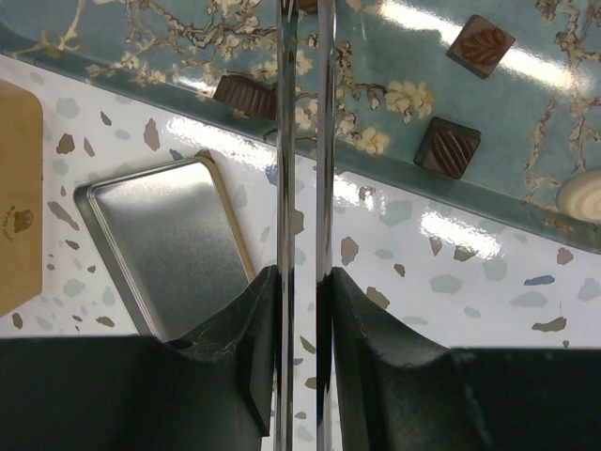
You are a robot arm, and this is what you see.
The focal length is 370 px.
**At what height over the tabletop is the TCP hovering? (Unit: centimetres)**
9.3 cm

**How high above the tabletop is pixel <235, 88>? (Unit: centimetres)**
2.6 cm

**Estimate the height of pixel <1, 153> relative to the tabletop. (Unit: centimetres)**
3.2 cm

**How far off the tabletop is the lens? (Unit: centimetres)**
21.9 cm

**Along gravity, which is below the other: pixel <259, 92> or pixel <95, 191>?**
pixel <95, 191>

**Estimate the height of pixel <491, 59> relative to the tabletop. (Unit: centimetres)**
2.2 cm

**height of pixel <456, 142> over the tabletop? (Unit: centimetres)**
2.0 cm

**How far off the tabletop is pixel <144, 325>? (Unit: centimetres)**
0.0 cm

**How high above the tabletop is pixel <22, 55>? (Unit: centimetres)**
1.8 cm

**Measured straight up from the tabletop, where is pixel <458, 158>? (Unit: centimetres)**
2.1 cm

